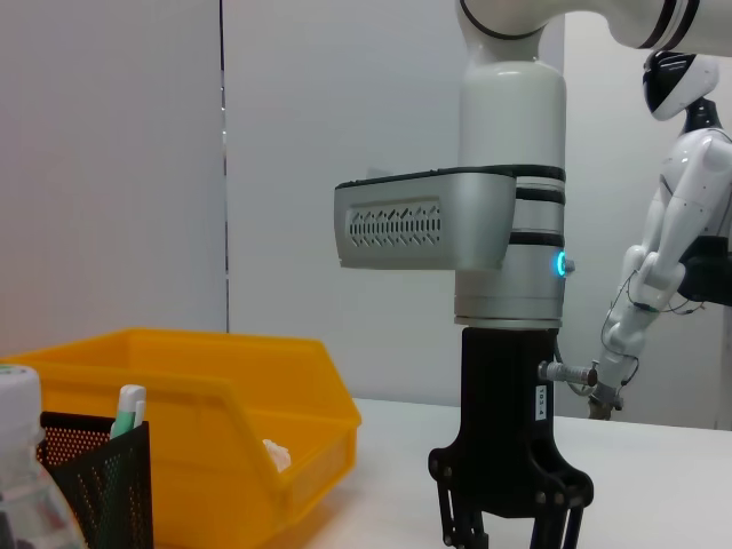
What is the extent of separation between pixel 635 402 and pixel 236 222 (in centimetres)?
178.7

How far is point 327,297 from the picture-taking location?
2.808 feet

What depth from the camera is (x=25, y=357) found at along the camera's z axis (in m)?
0.500

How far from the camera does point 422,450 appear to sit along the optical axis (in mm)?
660

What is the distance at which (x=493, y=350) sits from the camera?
13.70 inches

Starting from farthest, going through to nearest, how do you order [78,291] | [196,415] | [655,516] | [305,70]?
[305,70]
[78,291]
[655,516]
[196,415]

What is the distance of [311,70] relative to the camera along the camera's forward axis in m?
0.838

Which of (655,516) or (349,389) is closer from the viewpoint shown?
(655,516)

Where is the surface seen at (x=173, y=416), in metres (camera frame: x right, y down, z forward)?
(-0.118, 0.089, 0.447)

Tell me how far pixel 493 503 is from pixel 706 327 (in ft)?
6.653

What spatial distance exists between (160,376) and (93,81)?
0.349m

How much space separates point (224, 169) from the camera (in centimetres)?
88.5

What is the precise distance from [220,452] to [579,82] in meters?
2.250

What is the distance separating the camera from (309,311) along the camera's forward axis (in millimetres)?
865

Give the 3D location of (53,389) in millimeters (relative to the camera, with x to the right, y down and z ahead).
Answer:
(-207, 76, 477)

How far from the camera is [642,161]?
2371mm

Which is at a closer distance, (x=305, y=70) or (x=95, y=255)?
(x=95, y=255)

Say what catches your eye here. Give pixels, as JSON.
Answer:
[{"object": "white paper ball", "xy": [275, 454]}, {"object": "yellow trash can", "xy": [173, 366]}]
